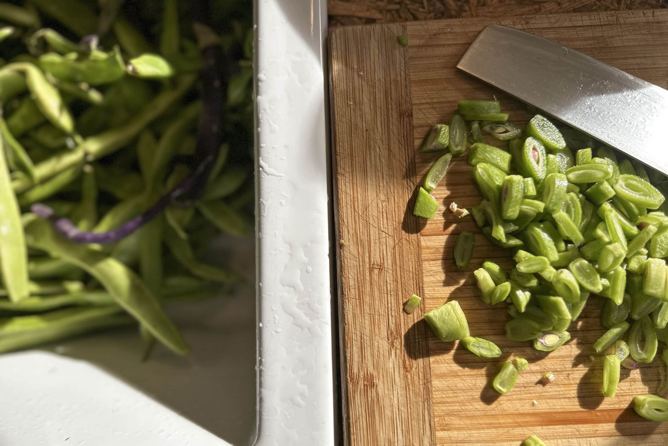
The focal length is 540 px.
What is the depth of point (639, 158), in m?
0.280
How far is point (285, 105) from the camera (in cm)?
27.9
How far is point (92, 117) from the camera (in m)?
0.315
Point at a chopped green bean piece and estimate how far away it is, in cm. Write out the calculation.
Pixel: (448, 322)
Endpoints: (427, 311), (468, 332)
Apparent size = sqrt((468 - 427)**2 + (332 - 311)**2) = 46 px
Real size ~ 2.3 cm
Distance from the camera = focal length * real size / apparent size = 540 * 2.3 / 46 = 27.0 cm
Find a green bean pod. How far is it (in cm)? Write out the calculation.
Pixel: (111, 281)
Endpoints: (32, 221), (188, 348)
Apparent size = sqrt((188 - 32)**2 + (348 - 221)**2) = 201 px
Real size ~ 11.2 cm
Distance from the camera = focal length * real size / apparent size = 540 * 11.2 / 201 = 30.1 cm
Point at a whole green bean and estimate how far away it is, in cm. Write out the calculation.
Pixel: (107, 136)
Endpoints: (16, 191), (194, 80)
Apparent size = sqrt((194 - 16)**2 + (191 - 80)**2) = 210 px
Real size ~ 11.9 cm
Distance from the camera = focal length * real size / apparent size = 540 * 11.9 / 210 = 30.6 cm
